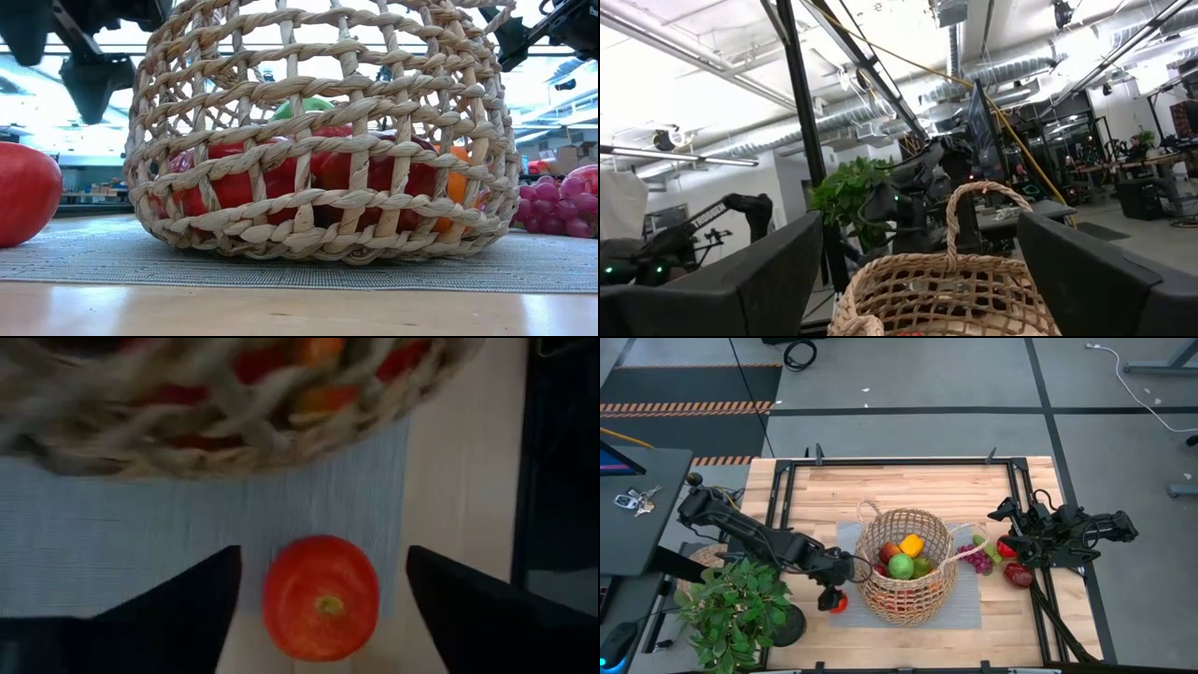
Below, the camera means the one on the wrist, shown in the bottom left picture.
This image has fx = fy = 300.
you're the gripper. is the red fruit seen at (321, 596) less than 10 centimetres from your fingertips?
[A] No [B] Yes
B
